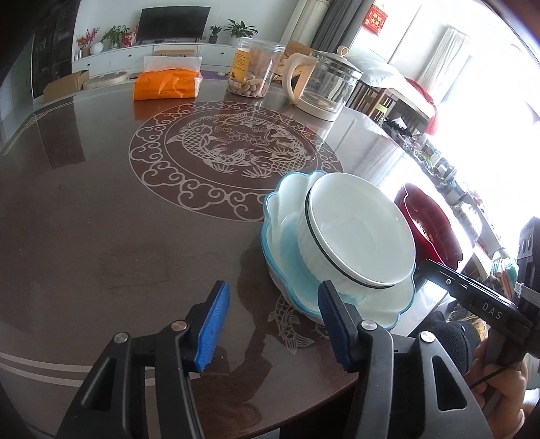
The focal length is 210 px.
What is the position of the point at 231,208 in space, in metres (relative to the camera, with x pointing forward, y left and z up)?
(0.224, 0.046, 0.025)

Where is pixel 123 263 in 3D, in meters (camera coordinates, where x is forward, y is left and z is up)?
(0.150, 0.135, -0.028)

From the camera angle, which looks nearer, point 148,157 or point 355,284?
point 355,284

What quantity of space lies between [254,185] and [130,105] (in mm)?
338

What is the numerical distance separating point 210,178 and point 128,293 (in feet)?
0.53

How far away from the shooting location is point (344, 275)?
13.3 cm

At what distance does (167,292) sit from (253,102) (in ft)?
1.47

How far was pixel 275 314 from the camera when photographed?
0.17 meters

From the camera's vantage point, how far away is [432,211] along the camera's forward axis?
1.067 ft

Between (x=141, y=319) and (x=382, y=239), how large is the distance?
218mm

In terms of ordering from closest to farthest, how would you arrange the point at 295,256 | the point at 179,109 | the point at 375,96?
the point at 295,256 < the point at 179,109 < the point at 375,96

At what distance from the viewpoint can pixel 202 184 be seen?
0.756 ft

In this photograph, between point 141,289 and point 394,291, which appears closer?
point 141,289

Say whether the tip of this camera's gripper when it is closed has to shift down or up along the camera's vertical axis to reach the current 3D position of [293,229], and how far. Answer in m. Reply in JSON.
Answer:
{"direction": "up", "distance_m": 0.037}

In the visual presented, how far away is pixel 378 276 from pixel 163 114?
0.40 m

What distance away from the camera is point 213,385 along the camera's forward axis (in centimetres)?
12.3

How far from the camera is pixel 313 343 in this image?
6.59 inches

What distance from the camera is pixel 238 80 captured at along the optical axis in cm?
39.2

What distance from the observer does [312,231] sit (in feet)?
0.47

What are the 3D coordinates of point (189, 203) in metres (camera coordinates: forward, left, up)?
(0.210, 0.090, 0.031)

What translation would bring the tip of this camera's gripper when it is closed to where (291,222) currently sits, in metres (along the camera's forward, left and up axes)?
(0.046, -0.016, 0.043)

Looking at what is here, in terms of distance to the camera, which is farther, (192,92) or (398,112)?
(398,112)

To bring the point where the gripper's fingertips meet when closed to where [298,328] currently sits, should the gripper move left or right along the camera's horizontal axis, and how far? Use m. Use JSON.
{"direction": "right", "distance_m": 0.023}

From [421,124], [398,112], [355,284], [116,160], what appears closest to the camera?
[355,284]

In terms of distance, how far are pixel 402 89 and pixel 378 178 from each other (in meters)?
2.06

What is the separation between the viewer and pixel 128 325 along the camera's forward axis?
0.12 meters

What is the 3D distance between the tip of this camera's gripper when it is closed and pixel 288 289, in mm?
12
